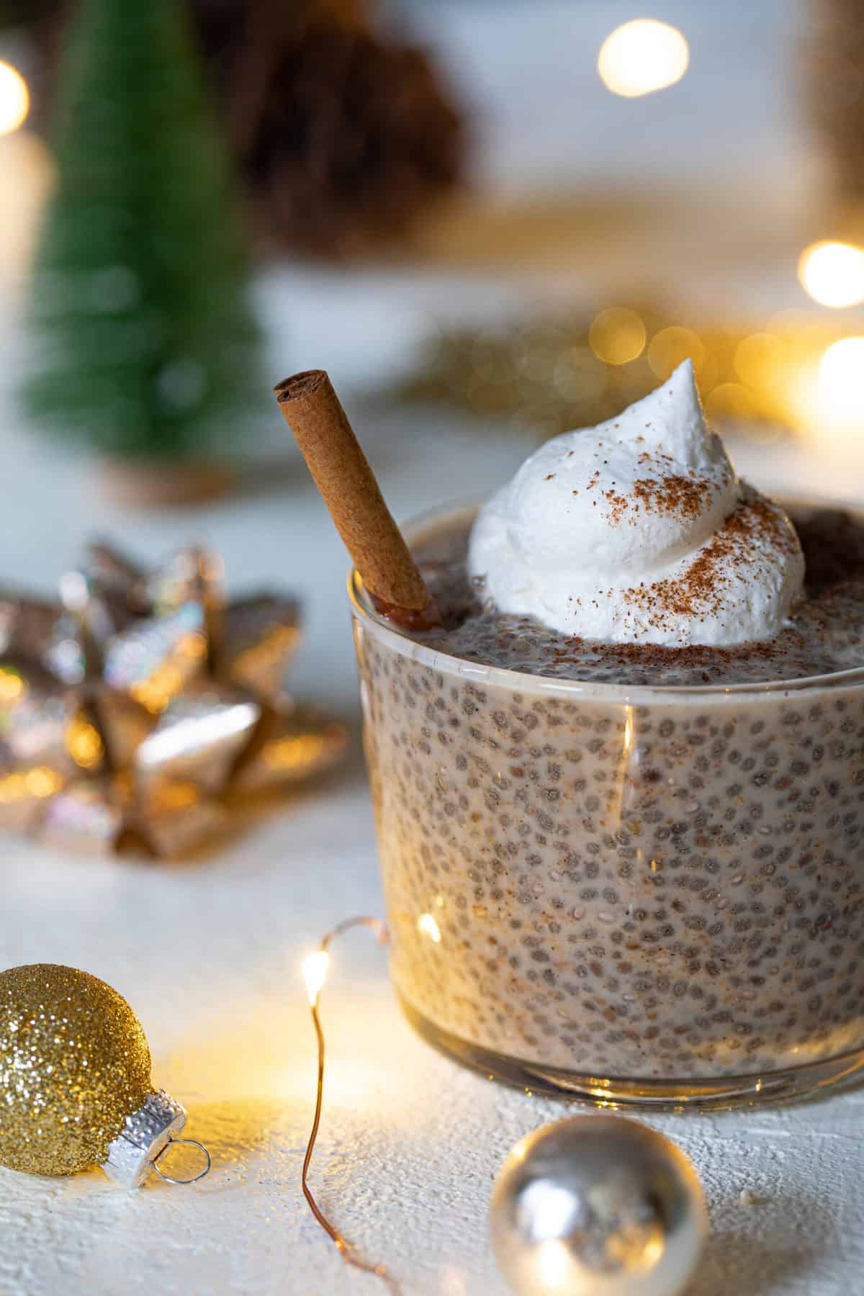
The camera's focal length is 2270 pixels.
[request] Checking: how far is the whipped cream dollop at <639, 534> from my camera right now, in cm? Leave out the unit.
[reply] 32.5
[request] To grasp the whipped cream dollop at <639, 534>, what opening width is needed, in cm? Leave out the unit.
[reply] 4.7
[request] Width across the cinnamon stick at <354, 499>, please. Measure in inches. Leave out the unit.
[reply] 0.3
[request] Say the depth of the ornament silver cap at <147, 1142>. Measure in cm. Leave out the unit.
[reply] 32.0
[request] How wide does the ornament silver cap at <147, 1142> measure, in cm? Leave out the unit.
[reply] 1.3
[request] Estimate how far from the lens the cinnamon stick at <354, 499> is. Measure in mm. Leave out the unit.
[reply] 337
